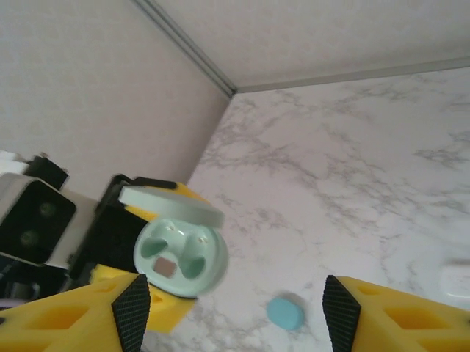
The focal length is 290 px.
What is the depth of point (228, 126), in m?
0.838
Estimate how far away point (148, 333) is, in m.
0.644
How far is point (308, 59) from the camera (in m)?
0.677
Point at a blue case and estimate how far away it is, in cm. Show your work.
Pixel: (285, 313)
Edges: (267, 304), (303, 322)
Apparent span = √((303 − 267)² + (322 − 304)²) = 40 px
Physical span ≈ 6.1 cm
Distance from the camera = focal length × physical span / apparent span = 290 × 6.1 / 40 = 44.2 cm
